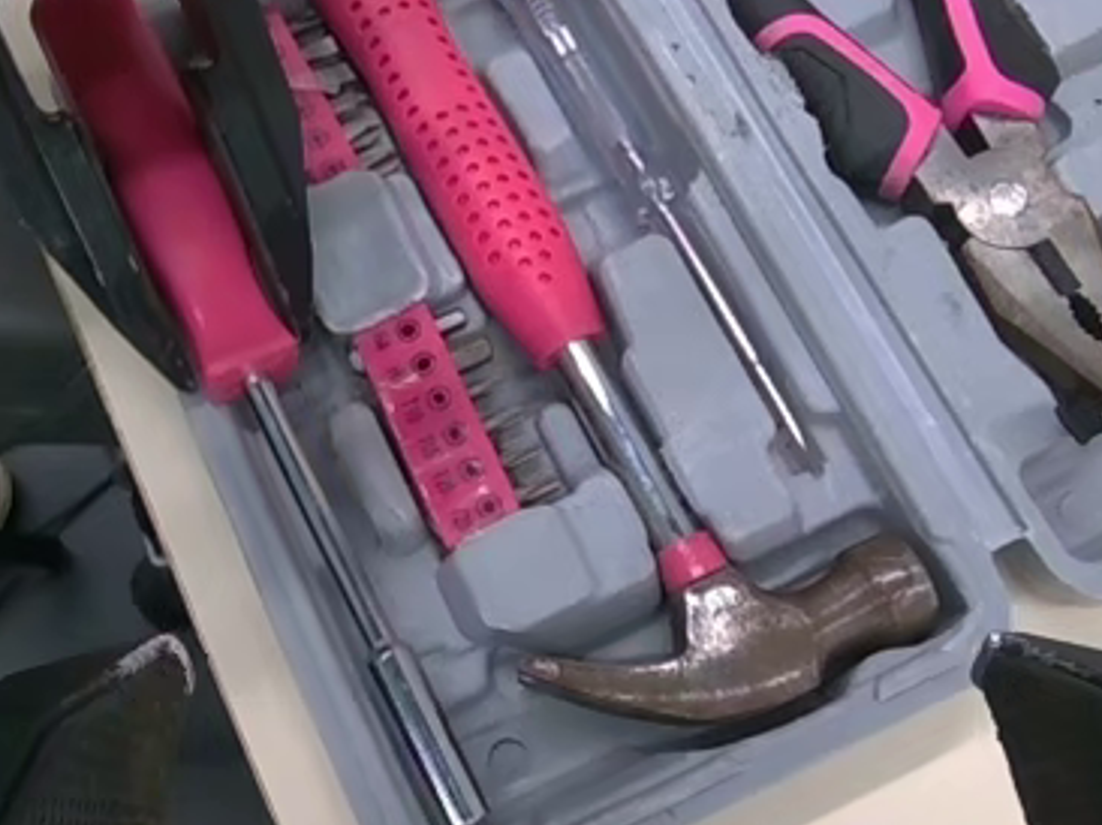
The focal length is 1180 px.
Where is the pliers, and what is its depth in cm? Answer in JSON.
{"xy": [968, 158], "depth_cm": 22.9}
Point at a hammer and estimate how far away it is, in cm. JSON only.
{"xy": [760, 648], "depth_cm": 20.9}
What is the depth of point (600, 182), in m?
0.239
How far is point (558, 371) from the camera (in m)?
0.231
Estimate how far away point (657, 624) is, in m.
0.221
